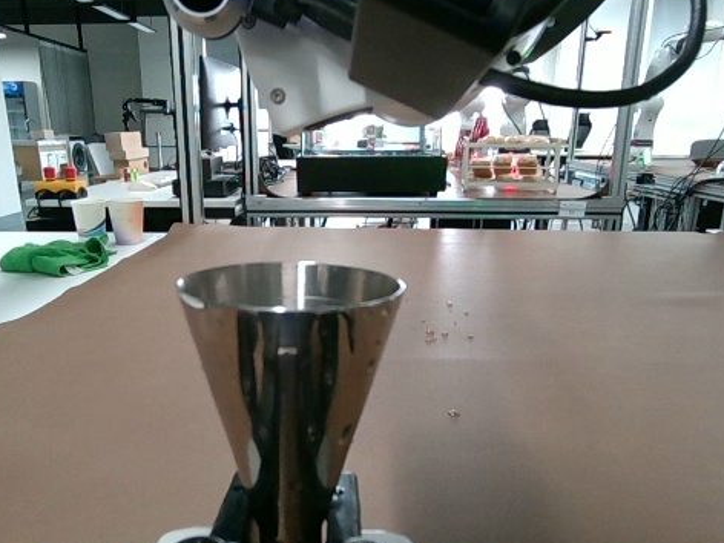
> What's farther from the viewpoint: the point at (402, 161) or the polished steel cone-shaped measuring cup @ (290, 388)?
point at (402, 161)
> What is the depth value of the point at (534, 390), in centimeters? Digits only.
50.8
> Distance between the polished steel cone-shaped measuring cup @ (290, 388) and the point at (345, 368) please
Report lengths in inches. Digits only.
0.4
